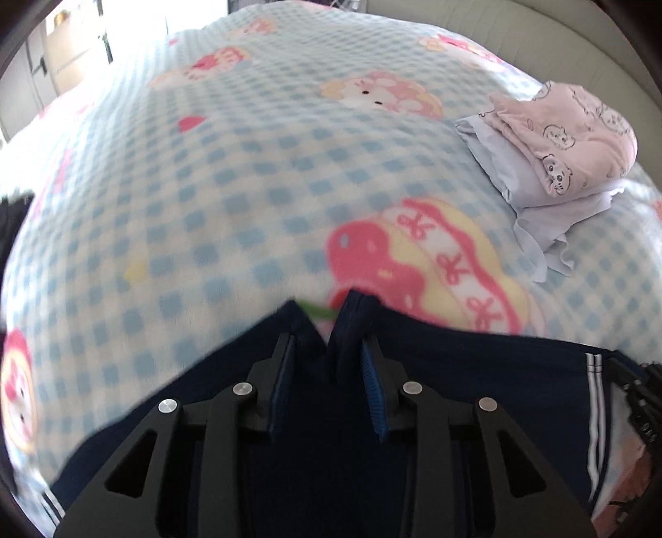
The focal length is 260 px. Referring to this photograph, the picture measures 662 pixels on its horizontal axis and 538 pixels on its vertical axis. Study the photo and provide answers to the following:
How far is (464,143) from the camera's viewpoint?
22.8 centimetres

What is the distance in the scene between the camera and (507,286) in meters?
0.141

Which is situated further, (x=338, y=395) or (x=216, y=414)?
(x=338, y=395)

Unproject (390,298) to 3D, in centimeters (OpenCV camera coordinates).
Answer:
(3.7, 1.3, 13.9)

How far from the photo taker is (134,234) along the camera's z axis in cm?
14.5

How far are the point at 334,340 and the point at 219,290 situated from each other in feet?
0.221

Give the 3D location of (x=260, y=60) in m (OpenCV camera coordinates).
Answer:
(-0.119, -0.394, 0.335)

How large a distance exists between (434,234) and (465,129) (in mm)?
172

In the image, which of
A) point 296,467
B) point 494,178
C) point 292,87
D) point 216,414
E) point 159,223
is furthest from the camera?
point 292,87

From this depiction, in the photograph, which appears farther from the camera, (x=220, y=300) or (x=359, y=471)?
(x=220, y=300)

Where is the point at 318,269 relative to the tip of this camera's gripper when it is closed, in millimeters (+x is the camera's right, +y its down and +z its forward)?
(-3, -37, 13)

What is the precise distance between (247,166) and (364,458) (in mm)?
200

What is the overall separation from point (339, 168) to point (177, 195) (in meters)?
0.125

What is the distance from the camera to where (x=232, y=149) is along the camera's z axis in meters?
0.187

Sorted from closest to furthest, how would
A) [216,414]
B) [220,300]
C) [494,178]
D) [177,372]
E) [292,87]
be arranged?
[216,414], [177,372], [220,300], [494,178], [292,87]

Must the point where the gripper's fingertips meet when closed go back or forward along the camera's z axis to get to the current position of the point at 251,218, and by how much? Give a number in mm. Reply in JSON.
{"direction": "forward", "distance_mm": 26}

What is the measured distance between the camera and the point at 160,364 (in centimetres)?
10.8

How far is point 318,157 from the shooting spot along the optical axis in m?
0.188

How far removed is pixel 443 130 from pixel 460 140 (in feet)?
0.071

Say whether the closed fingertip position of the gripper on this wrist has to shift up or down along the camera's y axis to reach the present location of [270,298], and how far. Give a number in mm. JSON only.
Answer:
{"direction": "up", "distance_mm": 22}

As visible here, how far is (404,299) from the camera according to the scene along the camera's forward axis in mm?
138

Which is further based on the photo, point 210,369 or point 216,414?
point 210,369

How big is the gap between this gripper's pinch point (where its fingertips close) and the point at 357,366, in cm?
2.6

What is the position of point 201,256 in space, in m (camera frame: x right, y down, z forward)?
(-0.074, -0.010, 0.141)

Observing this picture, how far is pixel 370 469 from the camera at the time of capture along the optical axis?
86 millimetres

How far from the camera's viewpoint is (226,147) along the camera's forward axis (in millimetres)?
188
